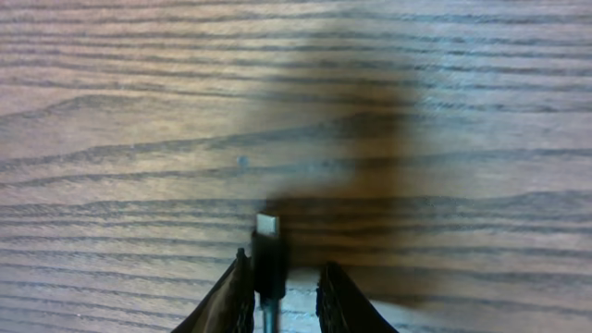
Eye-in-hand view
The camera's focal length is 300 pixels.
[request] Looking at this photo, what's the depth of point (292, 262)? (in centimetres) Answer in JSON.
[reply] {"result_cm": 10.0}
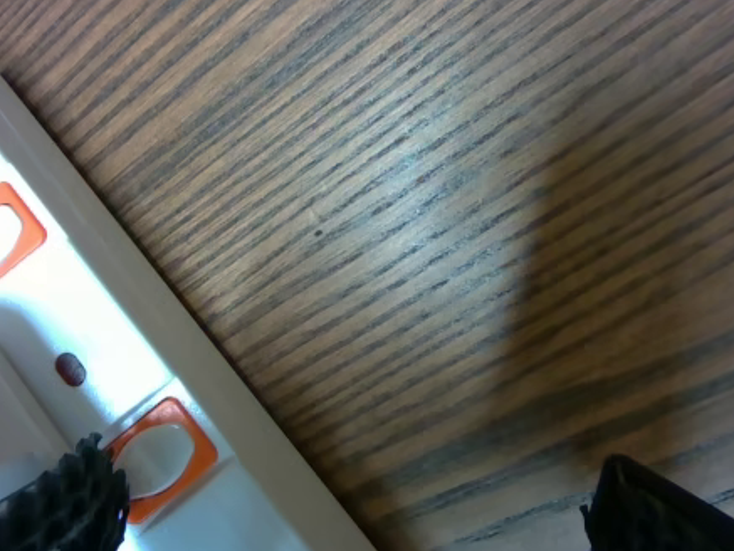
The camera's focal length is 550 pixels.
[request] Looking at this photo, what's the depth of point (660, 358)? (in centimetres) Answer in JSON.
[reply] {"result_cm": 9.8}
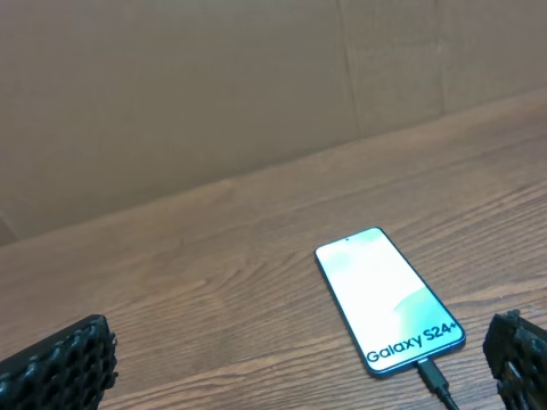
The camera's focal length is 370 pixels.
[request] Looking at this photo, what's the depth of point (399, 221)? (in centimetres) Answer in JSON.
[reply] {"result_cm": 39.9}
